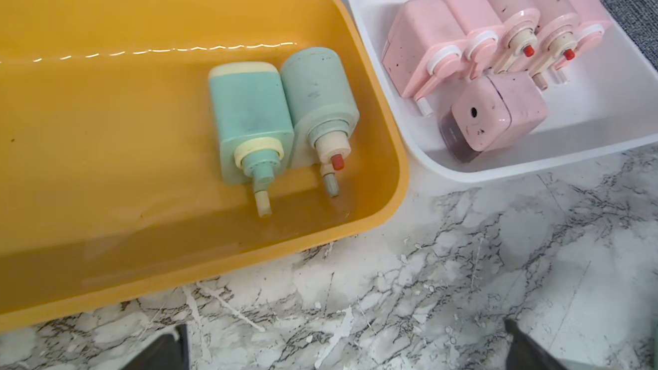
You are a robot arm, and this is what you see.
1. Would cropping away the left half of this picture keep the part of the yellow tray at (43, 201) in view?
No
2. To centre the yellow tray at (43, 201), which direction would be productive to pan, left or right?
Left
